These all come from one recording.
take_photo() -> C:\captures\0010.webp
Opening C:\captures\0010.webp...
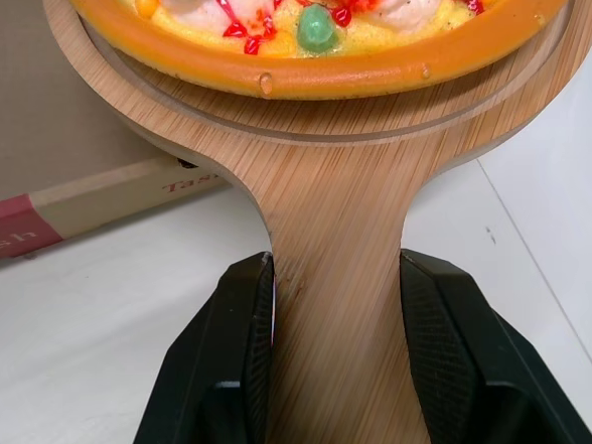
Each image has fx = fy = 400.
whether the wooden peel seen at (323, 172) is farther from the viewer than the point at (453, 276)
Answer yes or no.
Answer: Yes
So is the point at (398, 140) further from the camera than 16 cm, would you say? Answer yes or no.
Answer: No
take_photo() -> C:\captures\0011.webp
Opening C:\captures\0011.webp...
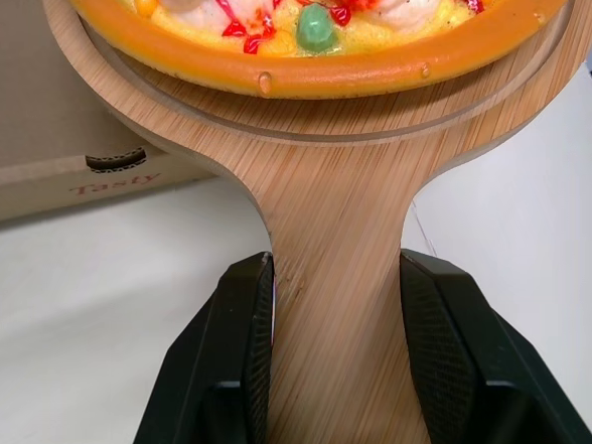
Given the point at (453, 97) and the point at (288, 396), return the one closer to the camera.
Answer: point at (288, 396)
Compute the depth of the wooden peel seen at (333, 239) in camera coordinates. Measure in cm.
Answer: 9.9
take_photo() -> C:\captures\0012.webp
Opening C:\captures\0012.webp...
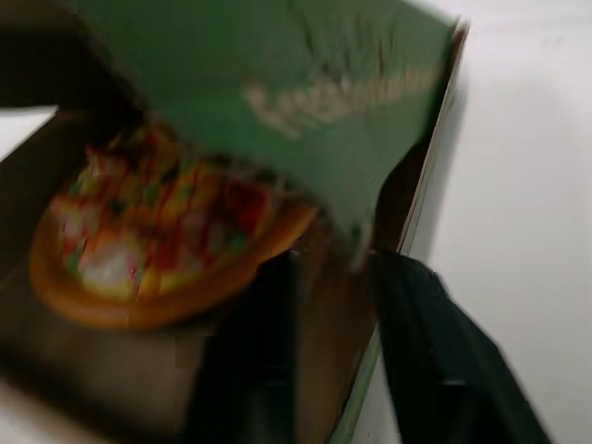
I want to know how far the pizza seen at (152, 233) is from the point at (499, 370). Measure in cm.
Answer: 17.2
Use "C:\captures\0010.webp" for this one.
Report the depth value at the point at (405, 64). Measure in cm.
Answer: 9.2
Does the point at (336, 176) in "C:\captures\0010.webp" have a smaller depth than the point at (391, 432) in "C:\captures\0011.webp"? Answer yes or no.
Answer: No
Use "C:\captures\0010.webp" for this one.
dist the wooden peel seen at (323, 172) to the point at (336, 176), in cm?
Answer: 0.4
